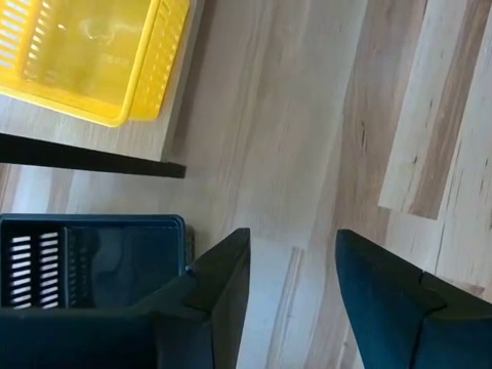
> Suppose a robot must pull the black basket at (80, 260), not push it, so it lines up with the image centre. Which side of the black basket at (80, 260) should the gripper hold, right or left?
right
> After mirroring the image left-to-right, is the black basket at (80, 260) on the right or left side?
right
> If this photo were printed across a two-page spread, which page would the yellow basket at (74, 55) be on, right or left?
left
